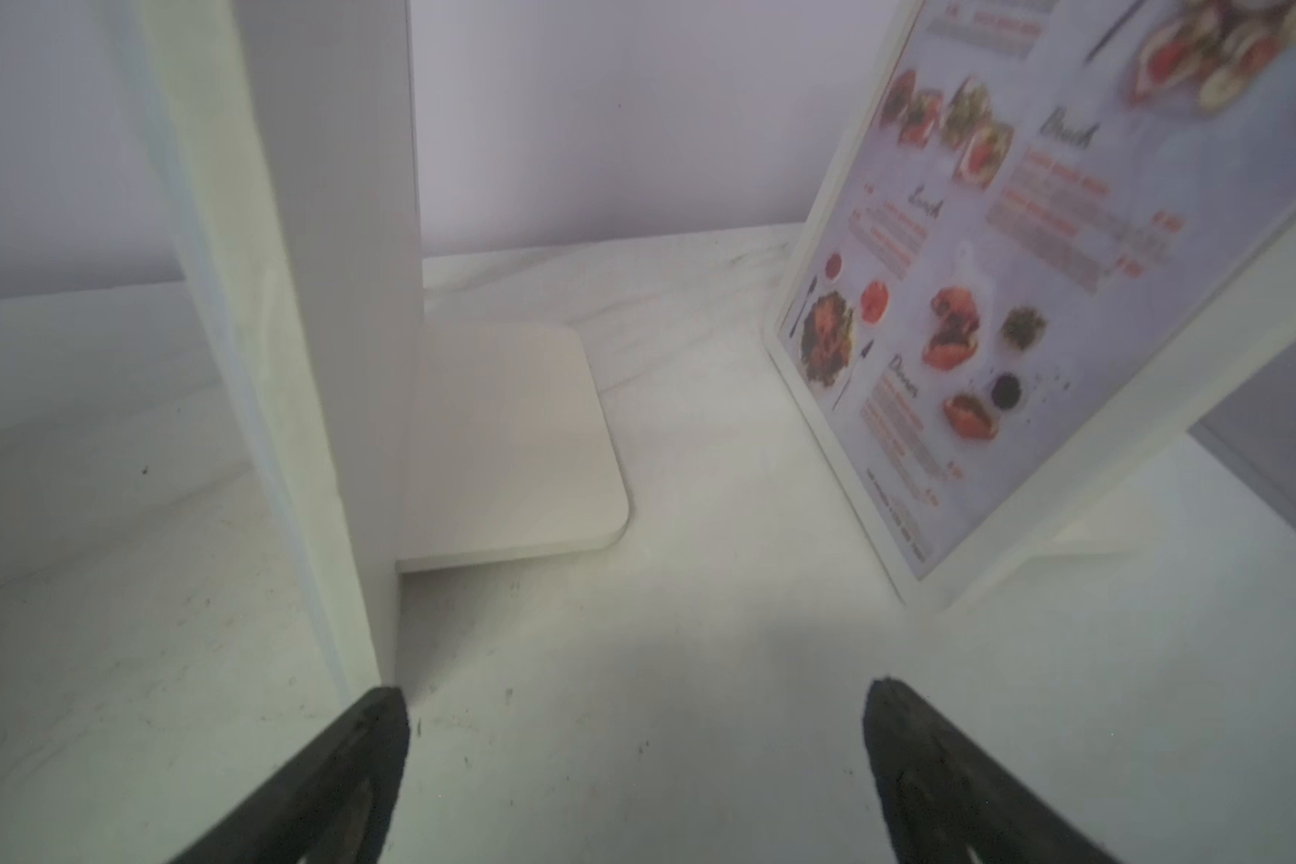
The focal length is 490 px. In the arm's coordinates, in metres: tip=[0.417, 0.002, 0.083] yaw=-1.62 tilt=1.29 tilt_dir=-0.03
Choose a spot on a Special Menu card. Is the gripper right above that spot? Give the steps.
Special Menu card: pixel (1000, 289)
Where the gripper would land: (647, 814)
Gap right in the image ≈ 0.113 m
Gap up in the image ≈ 0.103 m
Image right, in the arm's axes = (cos(yaw), sin(yaw)) = (cos(-1.62), sin(-1.62)) = (-0.049, -0.999)
Image up, in the arm's axes = (-sin(yaw), cos(yaw)) = (0.999, -0.049)
Move = gap right · image right + gap up · image up = 0.113 · (-0.049, -0.999) + 0.103 · (0.999, -0.049) = (0.097, -0.118) m
New position = tip + move = (0.417, 0.002) + (0.097, -0.118) = (0.514, -0.116) m
Length of the move = √(0.097² + (-0.118)²) = 0.153 m
Lined up (within 0.02 m)? 0.153 ≥ 0.02, so no
